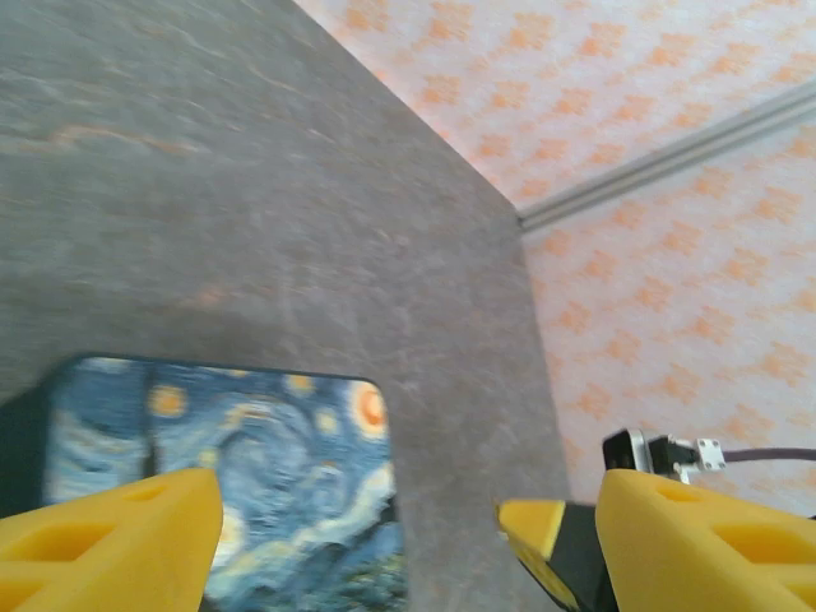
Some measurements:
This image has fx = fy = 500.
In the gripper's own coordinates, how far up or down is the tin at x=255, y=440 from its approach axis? In the gripper's own frame, the vertical correction needed to align with the tin at x=255, y=440 is 2.9 inches down.
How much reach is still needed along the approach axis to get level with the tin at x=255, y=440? In the pointing direction, the distance still to close between the jaws and the tin at x=255, y=440 is 3.9 inches.
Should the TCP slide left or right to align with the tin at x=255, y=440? The side of the gripper that the tin at x=255, y=440 is on is the left.
